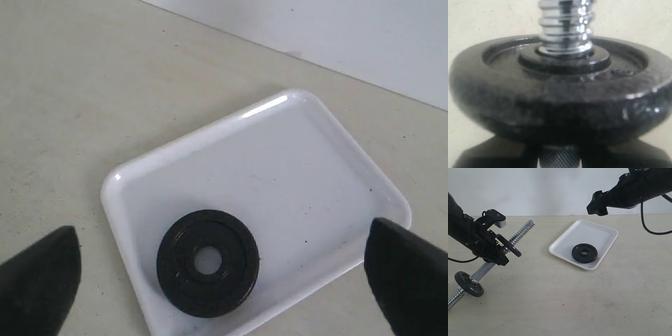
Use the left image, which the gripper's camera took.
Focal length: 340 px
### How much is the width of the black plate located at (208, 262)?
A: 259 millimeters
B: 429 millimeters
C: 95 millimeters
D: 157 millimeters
C: 95 millimeters

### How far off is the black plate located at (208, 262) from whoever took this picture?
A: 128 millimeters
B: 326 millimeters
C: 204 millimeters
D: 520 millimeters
B: 326 millimeters

